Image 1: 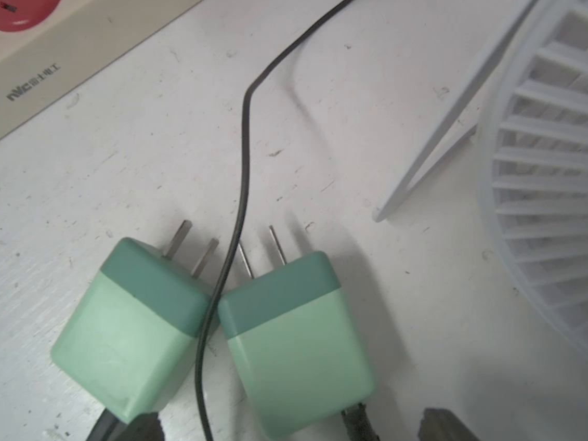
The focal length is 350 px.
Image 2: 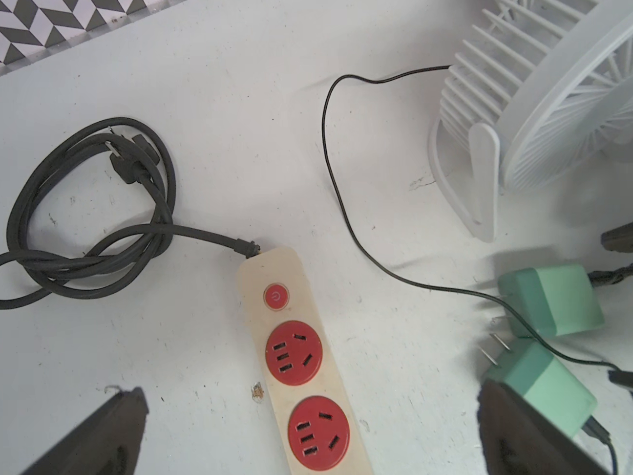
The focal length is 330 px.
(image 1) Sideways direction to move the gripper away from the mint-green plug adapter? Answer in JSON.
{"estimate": "right"}
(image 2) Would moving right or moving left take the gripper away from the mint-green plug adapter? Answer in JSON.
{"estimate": "left"}
